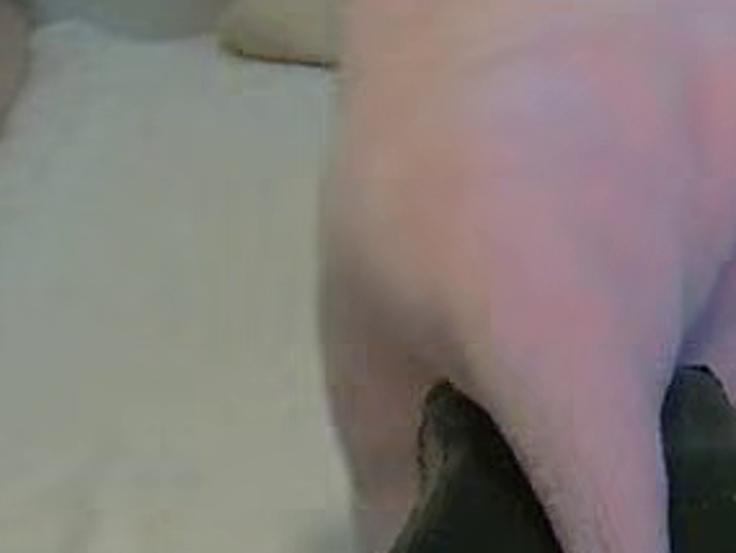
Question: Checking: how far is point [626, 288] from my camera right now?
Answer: 8.2 cm.

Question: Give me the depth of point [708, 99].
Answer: 11.5 cm.

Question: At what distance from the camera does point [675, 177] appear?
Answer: 10.3 cm.

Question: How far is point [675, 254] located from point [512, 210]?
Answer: 1.9 cm.

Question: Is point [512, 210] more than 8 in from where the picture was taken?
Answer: No.

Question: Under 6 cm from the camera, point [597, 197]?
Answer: No.

